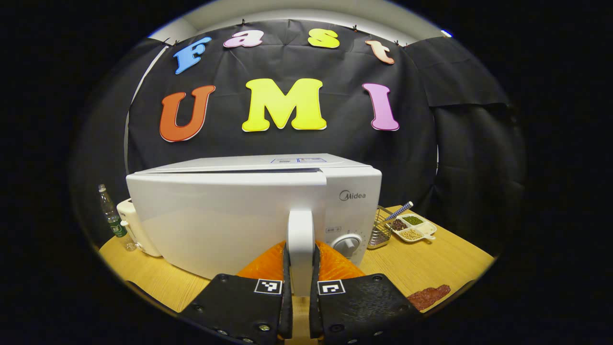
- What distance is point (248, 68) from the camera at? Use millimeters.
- Looks like 505 mm.
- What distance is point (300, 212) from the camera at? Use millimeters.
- That's 133 mm.
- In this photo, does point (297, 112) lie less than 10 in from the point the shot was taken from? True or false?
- false
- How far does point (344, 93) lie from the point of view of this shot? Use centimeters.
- Roughly 59.2 cm.
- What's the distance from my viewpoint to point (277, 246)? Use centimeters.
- About 12.4 cm from the camera.
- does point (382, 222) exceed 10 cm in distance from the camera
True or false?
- true
